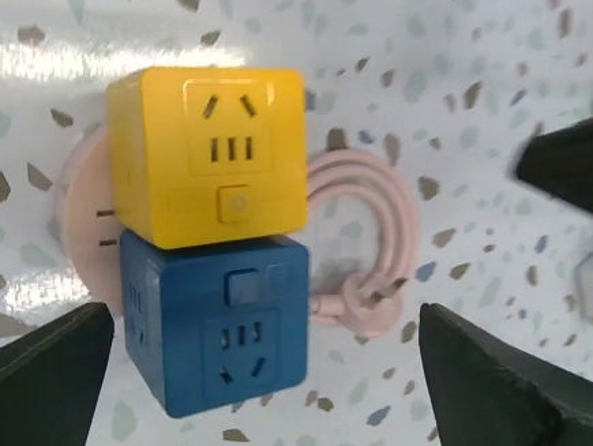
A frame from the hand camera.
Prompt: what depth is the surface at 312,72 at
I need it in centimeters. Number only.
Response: 29.0

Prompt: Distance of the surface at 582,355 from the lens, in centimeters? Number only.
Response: 47.3

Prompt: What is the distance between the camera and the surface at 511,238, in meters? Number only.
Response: 0.397

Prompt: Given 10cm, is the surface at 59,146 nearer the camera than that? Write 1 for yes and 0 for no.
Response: 0

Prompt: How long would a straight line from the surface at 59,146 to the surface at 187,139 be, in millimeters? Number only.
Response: 93

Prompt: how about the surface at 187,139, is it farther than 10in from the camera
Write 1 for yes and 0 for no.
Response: 0

